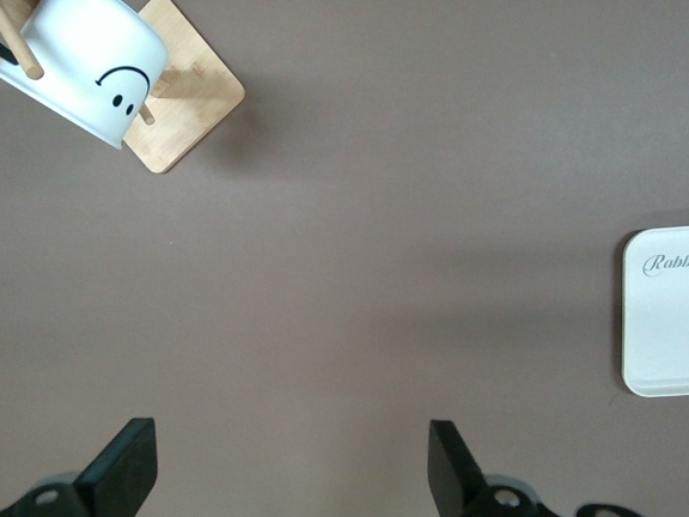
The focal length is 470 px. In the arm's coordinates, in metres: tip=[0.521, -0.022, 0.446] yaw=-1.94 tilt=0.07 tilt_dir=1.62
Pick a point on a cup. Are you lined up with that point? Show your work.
Cup: at (101, 58)
Going straight down, the gripper lands at: (335, 277)
Offset right in the image ≈ -0.147 m
Offset up in the image ≈ 0.191 m
Image right, in the arm's axes = (cos(yaw), sin(yaw)) = (cos(-1.94), sin(-1.94)) = (-0.361, -0.933)
Image up, in the arm's axes = (-sin(yaw), cos(yaw)) = (0.933, -0.361)
Move = offset right × image right + offset up × image up = -0.147 × (-0.361, -0.933) + 0.191 × (0.933, -0.361) = (0.231, 0.068) m
New position = tip + move = (0.521, -0.022) + (0.231, 0.068) = (0.752, 0.046) m
Length of the move = √(0.231² + 0.068²) = 0.241 m
Lined up (within 0.02 m)? 0.241 ≥ 0.02, so no
